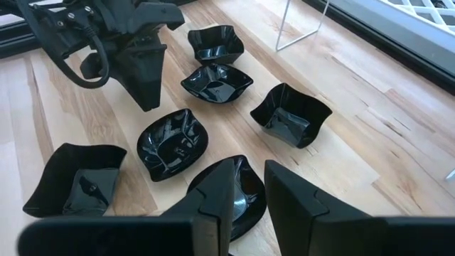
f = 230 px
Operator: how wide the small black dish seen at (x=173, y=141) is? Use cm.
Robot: Close to 8.6 cm.
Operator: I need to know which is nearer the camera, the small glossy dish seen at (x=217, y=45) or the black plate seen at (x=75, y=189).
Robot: I'd say the black plate.
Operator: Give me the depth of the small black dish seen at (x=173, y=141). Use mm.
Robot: Estimated at 295 mm.
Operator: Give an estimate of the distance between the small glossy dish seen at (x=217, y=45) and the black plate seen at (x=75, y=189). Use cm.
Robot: ~30.7 cm
